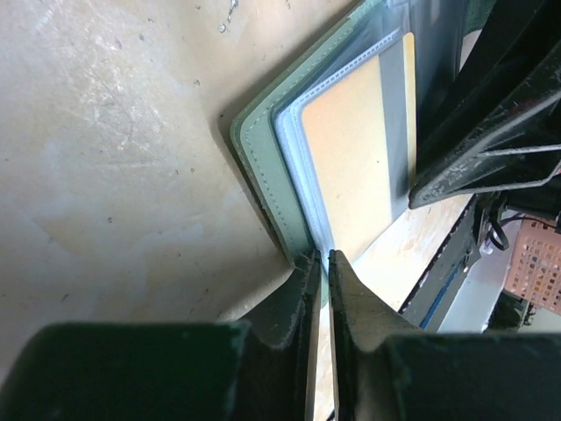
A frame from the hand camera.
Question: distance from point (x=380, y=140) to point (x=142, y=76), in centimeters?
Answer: 9.1 centimeters

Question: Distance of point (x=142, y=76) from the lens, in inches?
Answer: The camera is 3.2 inches from point (x=142, y=76).

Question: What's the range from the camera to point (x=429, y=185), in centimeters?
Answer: Close to 16.1 centimeters.

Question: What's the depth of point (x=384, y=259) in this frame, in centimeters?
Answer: Looks like 22.3 centimeters.

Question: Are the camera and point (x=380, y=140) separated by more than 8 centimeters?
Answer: Yes.

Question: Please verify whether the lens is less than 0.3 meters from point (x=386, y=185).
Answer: Yes.

